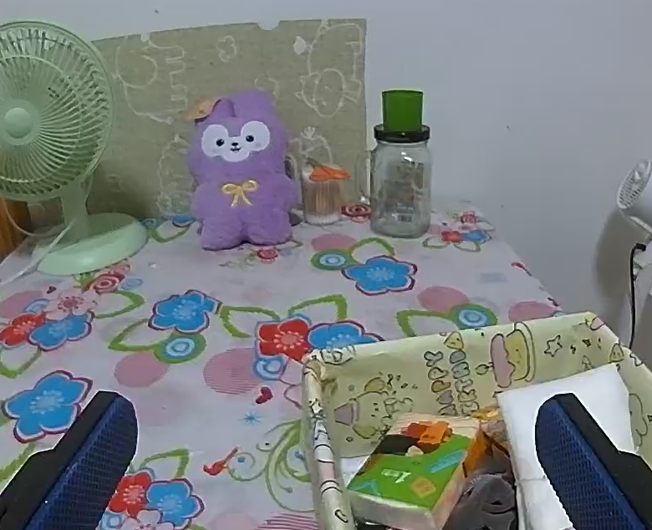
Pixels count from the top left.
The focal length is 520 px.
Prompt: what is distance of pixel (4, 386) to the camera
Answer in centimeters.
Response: Approx. 41.0cm

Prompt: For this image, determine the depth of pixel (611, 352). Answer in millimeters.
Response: Approx. 286mm

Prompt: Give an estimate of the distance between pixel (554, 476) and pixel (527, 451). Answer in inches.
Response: Approx. 5.9in

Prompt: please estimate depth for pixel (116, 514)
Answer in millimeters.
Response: Approx. 298mm

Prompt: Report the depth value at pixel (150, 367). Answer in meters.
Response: Approx. 0.444m

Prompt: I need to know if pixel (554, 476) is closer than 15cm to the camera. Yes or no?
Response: Yes

